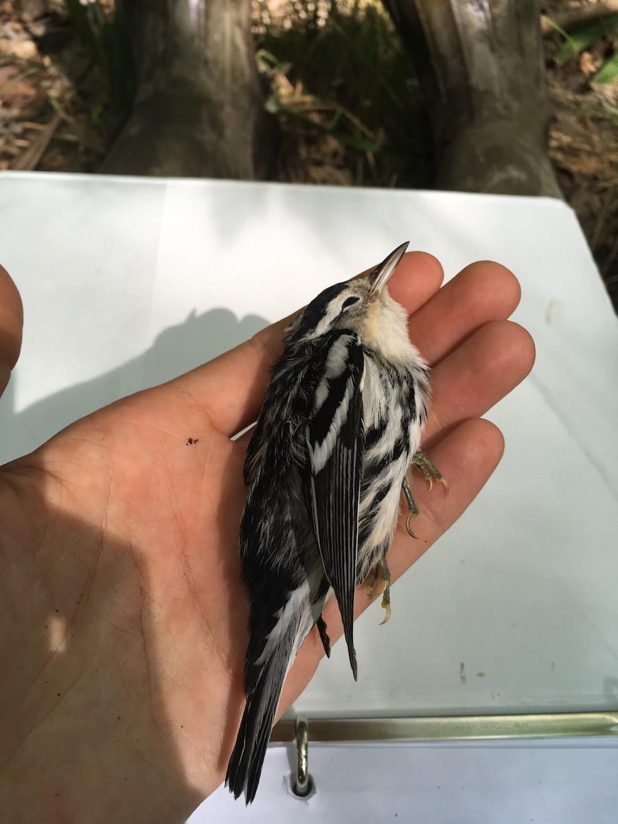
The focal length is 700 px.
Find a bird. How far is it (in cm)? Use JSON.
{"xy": [325, 485], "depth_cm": 14.1}
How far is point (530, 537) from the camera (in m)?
0.19
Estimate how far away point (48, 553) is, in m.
0.15
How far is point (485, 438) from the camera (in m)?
0.18
